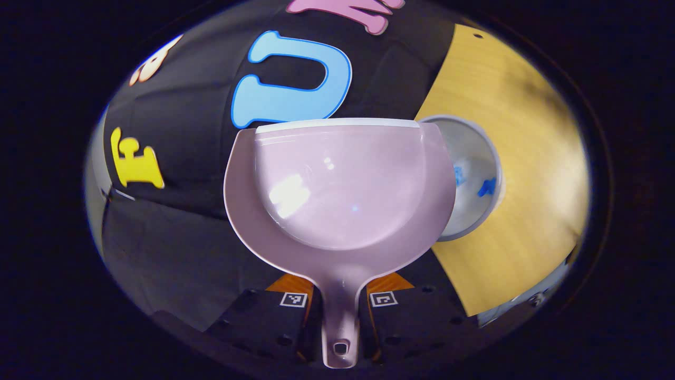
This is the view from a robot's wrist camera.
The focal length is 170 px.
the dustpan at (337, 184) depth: 14 cm.
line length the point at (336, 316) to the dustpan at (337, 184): 12 cm.
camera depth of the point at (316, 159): 14 cm.
